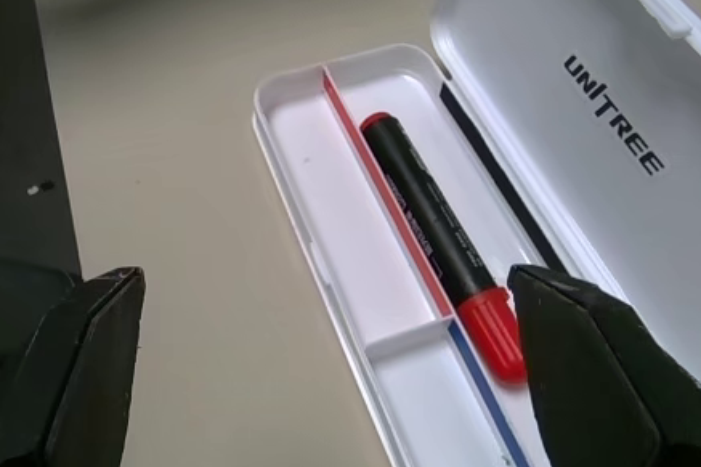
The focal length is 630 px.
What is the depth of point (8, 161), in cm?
118.6
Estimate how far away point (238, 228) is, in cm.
26.0
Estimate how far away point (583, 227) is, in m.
0.23
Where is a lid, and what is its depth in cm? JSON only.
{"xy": [647, 148], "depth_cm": 19.6}
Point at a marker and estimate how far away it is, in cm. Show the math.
Position in the image: (478, 300)
Edges: (429, 259), (468, 237)
Size in the image = sqrt((468 - 429)**2 + (259 - 237)**2) = 45 px
True size ~ 1.7 cm
Depth = focal length * true size / size in the image = 630 * 1.7 / 45 = 23.8 cm
